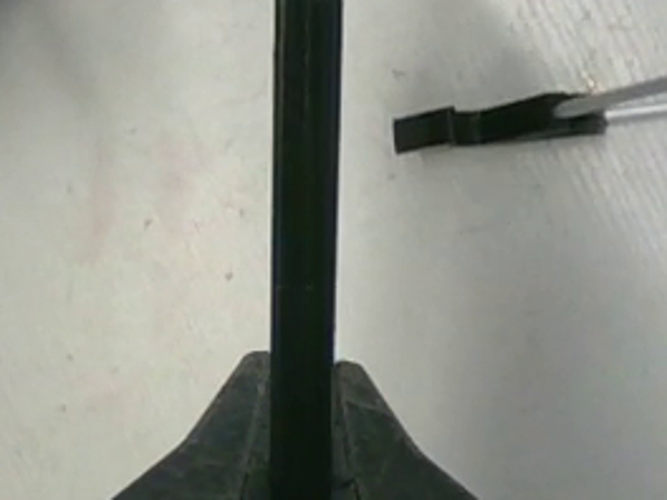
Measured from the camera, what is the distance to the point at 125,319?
0.439m

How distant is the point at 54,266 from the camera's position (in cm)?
44.6

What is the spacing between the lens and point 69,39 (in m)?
0.442

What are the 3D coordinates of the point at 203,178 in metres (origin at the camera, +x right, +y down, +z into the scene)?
(-0.051, -0.028, 0.430)

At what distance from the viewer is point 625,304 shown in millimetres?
395

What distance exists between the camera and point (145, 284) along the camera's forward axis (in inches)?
17.18

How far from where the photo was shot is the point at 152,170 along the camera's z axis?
0.435 meters

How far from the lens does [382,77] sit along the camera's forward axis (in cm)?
41.3

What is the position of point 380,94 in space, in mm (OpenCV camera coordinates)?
(18, -58, 413)

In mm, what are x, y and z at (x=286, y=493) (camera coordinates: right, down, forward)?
(-4, 21, 96)

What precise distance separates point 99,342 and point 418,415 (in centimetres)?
13.1

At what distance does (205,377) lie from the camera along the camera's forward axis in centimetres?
43.2

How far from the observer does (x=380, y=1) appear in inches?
16.25

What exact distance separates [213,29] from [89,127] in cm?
6.5

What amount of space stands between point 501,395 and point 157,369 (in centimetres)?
13.5
